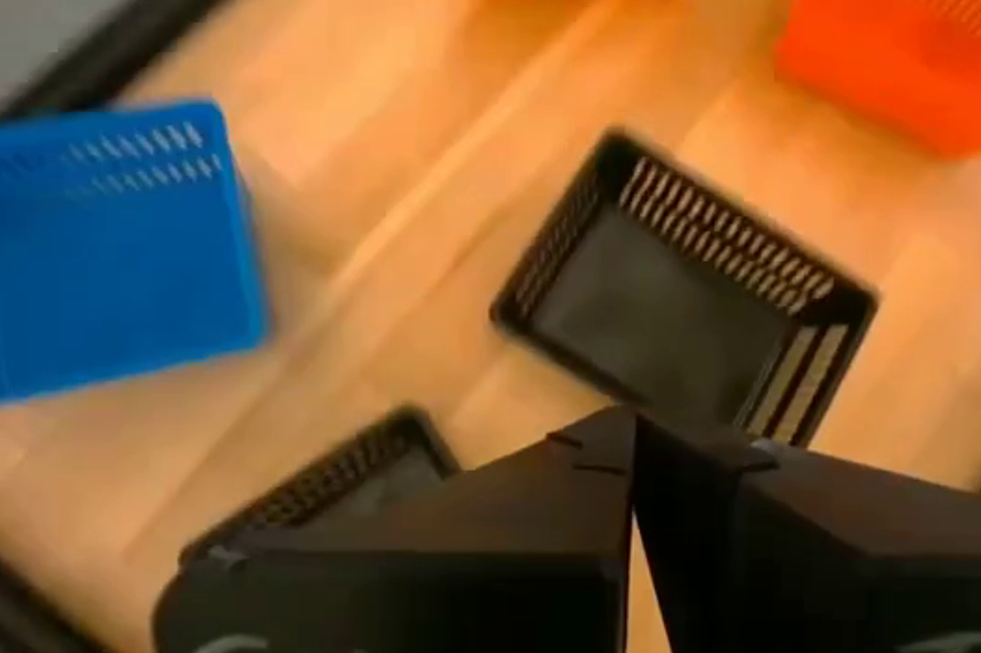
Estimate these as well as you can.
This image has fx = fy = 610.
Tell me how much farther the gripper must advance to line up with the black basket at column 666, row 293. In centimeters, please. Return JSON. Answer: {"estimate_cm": 23}
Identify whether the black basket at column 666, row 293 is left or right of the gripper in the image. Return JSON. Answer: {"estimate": "right"}
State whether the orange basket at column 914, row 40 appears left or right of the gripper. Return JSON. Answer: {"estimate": "right"}
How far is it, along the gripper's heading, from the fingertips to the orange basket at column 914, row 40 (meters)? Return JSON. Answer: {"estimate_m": 0.34}
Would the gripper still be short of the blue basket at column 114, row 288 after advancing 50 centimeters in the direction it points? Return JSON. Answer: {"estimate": false}
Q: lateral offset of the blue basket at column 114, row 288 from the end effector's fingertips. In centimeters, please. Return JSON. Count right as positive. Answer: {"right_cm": -24}
